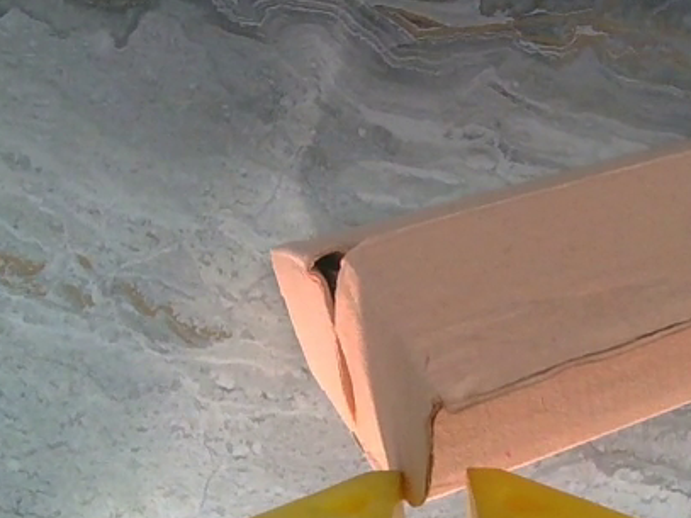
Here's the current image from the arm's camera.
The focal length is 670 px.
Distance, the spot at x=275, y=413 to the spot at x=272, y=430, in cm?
They're about 0.5 cm apart.
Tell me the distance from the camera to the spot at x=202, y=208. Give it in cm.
I'd say 20.1 cm.
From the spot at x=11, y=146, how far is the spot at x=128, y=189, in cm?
Approximately 3.2 cm.
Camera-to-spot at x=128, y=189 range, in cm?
19.9 cm, roughly.
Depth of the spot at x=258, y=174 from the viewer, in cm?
About 20.3 cm.
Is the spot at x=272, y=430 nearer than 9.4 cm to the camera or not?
No.
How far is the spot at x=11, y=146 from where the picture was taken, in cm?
Close to 19.5 cm.
